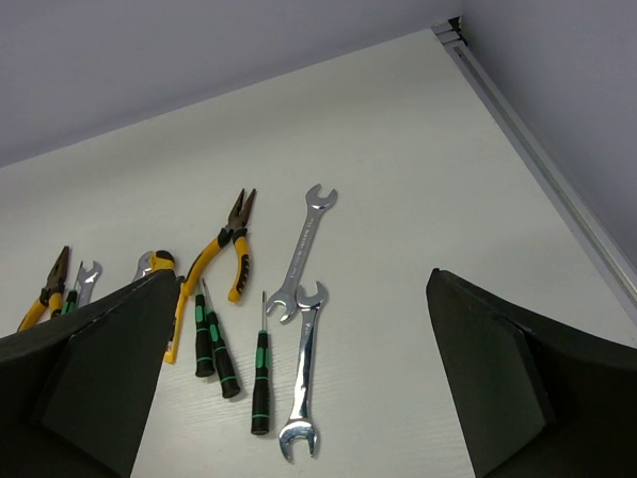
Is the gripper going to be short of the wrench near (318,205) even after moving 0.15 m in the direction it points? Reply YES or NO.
YES
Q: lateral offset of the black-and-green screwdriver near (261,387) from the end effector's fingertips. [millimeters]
Looks like 36 mm to the left.
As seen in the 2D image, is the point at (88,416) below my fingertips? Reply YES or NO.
YES.
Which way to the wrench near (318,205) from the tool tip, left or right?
I'd say right.
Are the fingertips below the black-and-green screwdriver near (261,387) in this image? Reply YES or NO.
NO.
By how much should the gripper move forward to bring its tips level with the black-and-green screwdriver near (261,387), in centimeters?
5.7 cm ahead.
